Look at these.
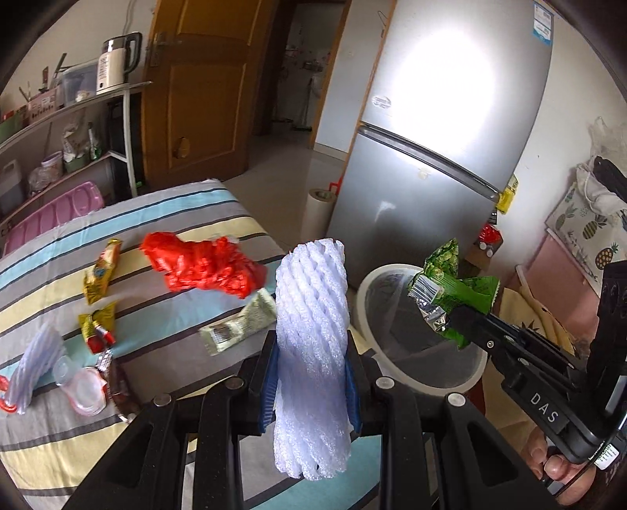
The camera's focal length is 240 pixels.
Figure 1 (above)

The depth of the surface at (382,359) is 10.4 inches.
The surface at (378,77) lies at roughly 19.5 inches from the camera.
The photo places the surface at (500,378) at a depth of 17.6 inches.
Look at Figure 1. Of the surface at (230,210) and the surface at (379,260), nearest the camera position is the surface at (230,210).
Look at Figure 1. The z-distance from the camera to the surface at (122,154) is 29.1 inches.
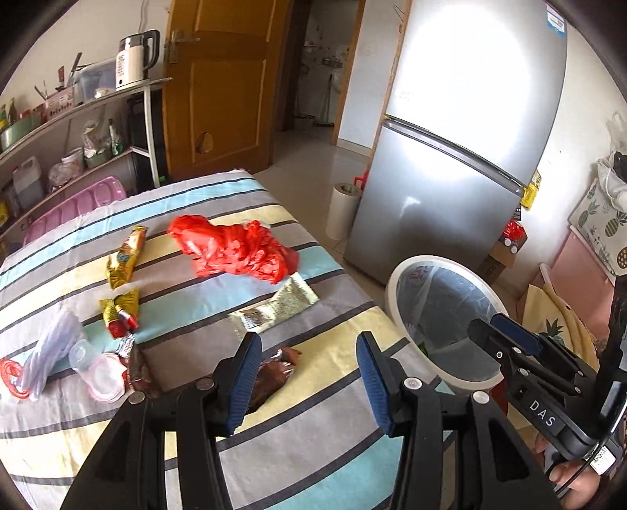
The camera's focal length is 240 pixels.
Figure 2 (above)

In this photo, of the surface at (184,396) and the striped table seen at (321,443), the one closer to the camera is the surface at (184,396).
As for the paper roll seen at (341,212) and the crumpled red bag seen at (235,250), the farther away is the paper roll.
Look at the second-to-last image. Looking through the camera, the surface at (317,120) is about 86.5 inches away.
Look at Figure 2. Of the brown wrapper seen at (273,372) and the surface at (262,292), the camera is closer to the brown wrapper seen at (273,372).
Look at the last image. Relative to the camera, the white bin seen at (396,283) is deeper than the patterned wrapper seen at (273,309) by 4.9 inches.
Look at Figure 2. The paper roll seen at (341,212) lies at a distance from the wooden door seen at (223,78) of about 37.7 inches.
